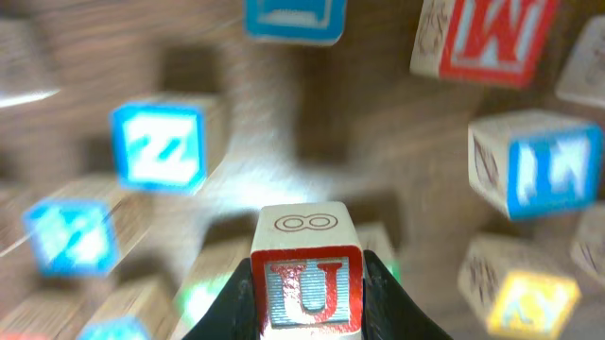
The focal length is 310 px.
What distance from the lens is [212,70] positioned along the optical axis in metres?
0.128

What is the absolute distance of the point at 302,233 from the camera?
0.286 ft

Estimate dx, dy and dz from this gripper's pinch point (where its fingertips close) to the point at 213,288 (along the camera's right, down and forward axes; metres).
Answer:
(-0.037, 0.017, 0.037)

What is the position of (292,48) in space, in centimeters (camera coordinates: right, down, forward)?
(-0.3, -4.9, 12.4)

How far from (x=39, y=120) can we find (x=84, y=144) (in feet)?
0.070

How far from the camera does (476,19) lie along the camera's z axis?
90 millimetres

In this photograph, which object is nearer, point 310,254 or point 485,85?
point 310,254

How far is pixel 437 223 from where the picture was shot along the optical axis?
0.489 ft

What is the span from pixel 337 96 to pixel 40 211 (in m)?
0.129

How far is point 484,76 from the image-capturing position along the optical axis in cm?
9.5

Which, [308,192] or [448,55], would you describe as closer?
[448,55]

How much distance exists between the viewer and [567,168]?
0.105m

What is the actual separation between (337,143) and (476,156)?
2.31 inches

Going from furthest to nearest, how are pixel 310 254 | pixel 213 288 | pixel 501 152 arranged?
1. pixel 213 288
2. pixel 501 152
3. pixel 310 254

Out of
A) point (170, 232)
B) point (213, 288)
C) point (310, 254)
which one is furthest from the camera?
point (170, 232)

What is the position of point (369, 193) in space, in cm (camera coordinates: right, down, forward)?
(3.3, 1.2, 14.5)

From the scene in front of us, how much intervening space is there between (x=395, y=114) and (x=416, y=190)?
3.8 cm

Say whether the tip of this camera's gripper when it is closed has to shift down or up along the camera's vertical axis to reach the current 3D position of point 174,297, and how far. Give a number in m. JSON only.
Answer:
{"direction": "down", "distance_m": 0.037}

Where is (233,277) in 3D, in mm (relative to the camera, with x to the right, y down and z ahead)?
(-17, 28, 80)

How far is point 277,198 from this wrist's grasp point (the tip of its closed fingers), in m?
0.057

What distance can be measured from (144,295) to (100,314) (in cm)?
2.2

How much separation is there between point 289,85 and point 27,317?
19.5 centimetres

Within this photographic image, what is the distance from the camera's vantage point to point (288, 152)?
0.139m

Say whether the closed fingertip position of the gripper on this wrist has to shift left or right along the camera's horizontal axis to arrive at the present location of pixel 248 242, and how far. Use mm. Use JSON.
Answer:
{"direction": "left", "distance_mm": 25}

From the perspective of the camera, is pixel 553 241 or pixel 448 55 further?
pixel 553 241

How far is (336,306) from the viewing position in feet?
0.276

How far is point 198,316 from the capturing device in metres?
0.135
